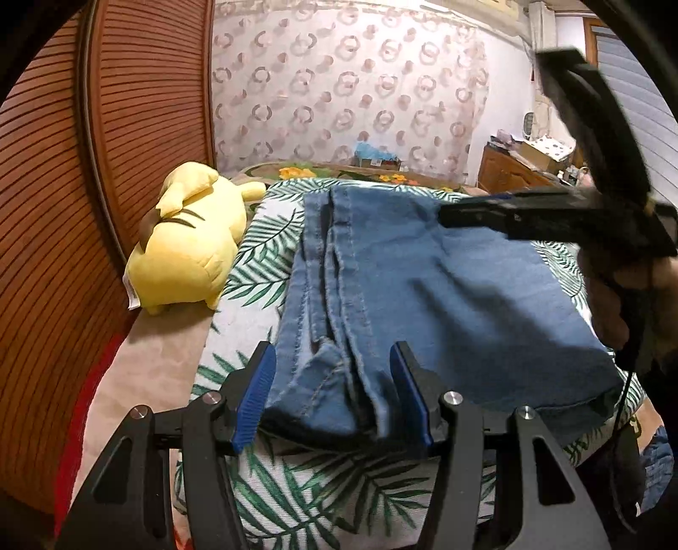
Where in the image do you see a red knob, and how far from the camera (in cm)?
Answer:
can't see any red knob
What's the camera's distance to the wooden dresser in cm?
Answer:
147.4 cm
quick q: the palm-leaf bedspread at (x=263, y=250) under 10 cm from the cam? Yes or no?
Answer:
no
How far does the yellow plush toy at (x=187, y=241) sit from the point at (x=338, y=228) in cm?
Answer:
30.3 cm
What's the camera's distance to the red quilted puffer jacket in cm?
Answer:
can't see any red quilted puffer jacket
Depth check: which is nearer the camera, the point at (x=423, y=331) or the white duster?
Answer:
can't see any white duster
